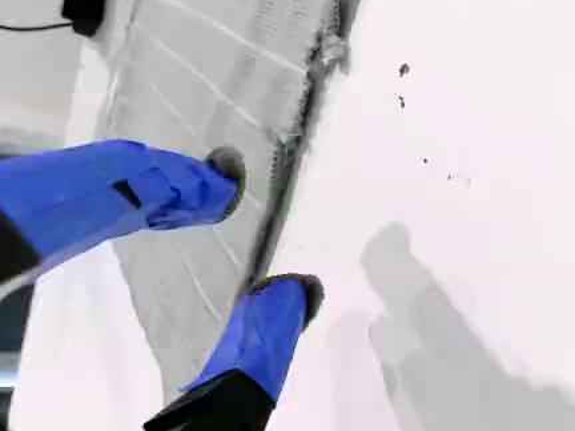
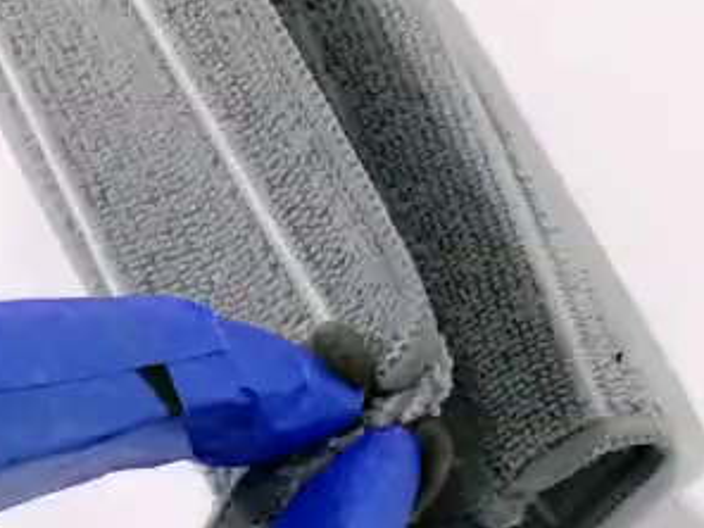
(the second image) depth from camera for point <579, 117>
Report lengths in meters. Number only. 0.181
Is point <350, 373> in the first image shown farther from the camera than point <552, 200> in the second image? nope
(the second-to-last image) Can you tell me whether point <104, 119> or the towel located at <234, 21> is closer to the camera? towel located at <234, 21>
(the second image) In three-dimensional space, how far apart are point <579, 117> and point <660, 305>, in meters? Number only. 0.035
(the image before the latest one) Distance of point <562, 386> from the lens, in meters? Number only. 0.097
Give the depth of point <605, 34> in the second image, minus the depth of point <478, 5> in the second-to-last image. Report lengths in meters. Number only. 0.046
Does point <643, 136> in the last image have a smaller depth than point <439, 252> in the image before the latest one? nope
